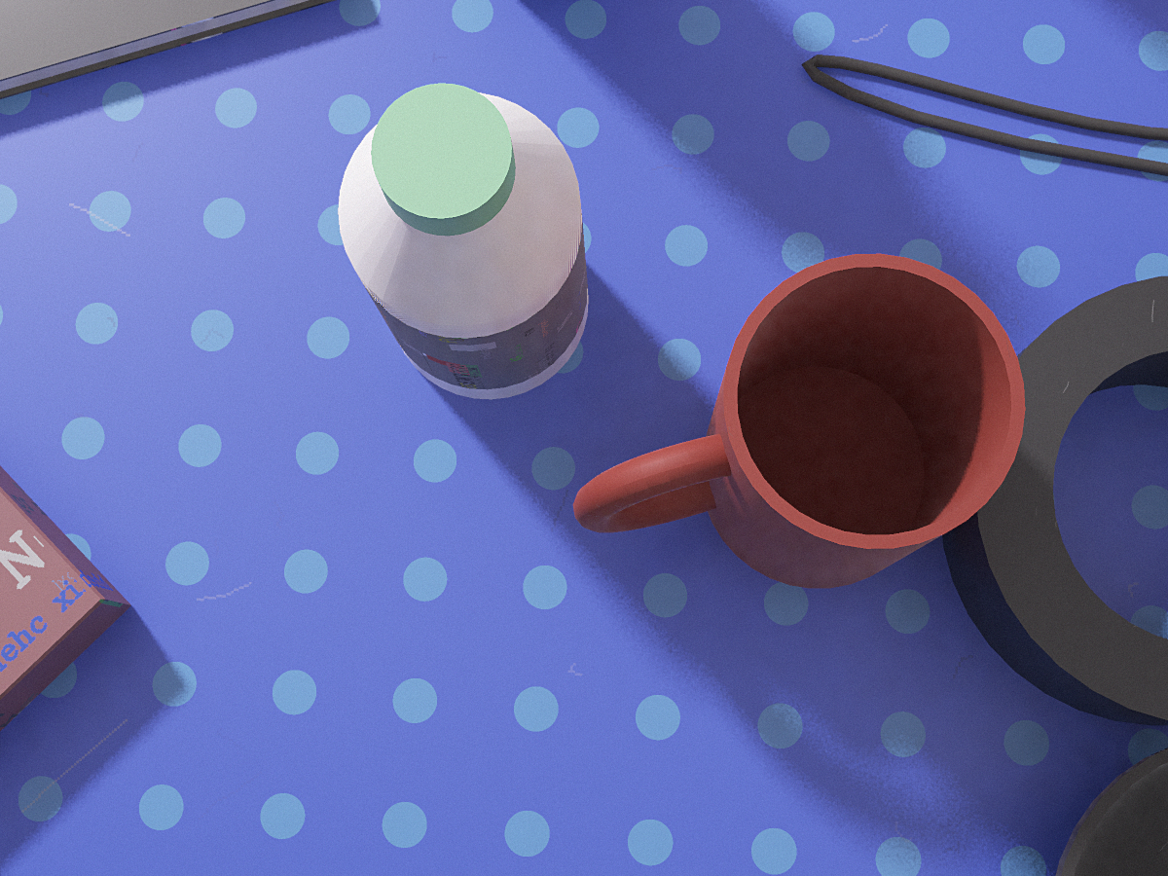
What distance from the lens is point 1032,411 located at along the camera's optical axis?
43.1cm

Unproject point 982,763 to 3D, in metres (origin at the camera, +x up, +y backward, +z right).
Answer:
(-0.089, -0.463, 0.109)

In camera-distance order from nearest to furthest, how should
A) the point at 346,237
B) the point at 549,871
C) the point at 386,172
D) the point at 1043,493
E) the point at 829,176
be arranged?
the point at 386,172 < the point at 346,237 < the point at 1043,493 < the point at 549,871 < the point at 829,176

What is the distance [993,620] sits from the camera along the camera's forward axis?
17.59 inches

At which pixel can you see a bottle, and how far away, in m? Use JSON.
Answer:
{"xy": [469, 239], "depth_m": 0.373}

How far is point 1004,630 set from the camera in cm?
44.1

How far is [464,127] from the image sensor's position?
359 mm

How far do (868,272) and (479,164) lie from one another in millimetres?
91

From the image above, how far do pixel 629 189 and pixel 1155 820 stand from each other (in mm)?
228

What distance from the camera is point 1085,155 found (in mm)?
487

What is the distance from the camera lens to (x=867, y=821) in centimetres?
46.1

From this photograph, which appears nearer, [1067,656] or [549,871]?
[1067,656]

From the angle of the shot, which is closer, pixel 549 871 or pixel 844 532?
pixel 844 532

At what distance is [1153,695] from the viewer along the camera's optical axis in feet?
1.372

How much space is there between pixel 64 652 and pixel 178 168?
0.144m

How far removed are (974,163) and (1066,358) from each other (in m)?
0.085

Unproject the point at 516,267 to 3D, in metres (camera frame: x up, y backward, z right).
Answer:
(0.039, -0.384, -0.015)

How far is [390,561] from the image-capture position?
47.6 centimetres
